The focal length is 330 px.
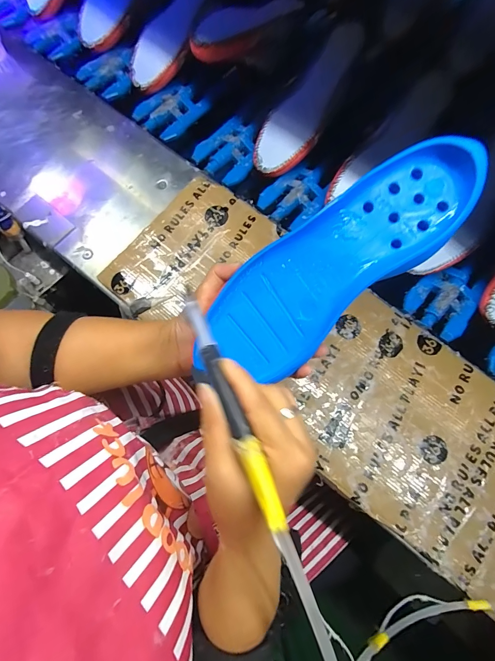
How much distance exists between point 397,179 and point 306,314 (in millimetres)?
130

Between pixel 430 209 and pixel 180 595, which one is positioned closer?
pixel 180 595

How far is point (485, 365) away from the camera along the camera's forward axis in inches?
18.82

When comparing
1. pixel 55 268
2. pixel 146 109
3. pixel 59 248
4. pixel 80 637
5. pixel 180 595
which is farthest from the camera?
pixel 146 109

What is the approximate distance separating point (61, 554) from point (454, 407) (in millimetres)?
439

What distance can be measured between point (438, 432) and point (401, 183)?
0.985 feet

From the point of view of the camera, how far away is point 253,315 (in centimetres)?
30.5

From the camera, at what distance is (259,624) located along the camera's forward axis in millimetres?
202

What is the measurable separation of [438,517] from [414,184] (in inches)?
14.30

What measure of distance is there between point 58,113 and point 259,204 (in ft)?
1.164

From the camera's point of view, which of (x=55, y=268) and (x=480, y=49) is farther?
(x=480, y=49)

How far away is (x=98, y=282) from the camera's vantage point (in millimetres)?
461

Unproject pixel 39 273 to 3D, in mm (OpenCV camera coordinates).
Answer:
(-329, -87, 529)

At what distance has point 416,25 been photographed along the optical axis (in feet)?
2.198

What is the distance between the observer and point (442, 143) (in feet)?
0.844

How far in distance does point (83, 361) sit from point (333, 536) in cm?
45.7

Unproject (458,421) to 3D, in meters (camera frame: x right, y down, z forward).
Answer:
(0.264, 0.115, 0.412)

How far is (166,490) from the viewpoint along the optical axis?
0.263m

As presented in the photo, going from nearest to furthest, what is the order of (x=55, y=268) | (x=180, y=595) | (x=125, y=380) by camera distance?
(x=180, y=595) < (x=125, y=380) < (x=55, y=268)

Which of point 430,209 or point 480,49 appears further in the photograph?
point 480,49

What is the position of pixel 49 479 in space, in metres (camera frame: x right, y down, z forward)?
(-0.109, 0.082, 0.178)

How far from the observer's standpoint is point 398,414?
414mm

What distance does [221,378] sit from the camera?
0.217 meters
